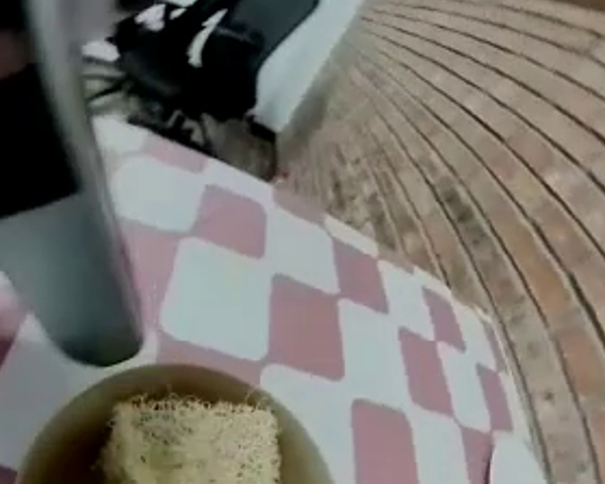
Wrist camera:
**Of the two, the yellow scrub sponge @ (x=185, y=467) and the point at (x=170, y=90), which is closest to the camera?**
yellow scrub sponge @ (x=185, y=467)

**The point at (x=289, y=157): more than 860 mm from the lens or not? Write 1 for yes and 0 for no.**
1

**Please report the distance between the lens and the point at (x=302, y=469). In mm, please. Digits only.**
110

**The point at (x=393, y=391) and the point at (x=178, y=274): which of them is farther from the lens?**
point at (x=393, y=391)

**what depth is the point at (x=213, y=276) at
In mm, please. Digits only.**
227

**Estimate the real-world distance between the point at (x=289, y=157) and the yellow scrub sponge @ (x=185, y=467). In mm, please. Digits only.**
2050

